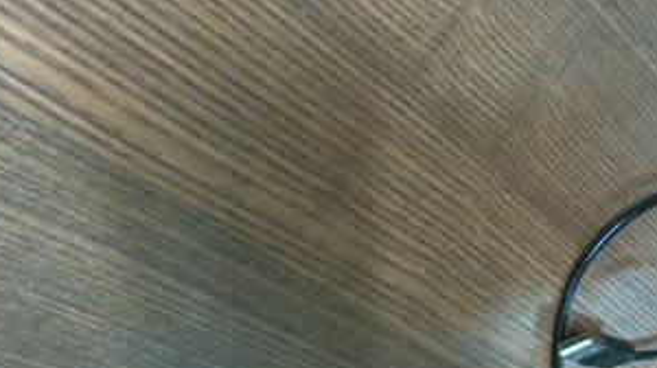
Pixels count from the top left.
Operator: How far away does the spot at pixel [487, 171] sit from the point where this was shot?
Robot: approx. 202 mm
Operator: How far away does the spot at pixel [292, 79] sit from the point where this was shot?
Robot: approx. 168 mm
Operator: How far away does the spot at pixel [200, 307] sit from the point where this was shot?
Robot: approx. 174 mm
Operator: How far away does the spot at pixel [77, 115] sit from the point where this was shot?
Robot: approx. 149 mm
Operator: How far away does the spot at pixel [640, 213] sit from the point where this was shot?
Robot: approx. 236 mm
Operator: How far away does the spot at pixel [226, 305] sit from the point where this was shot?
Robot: approx. 177 mm
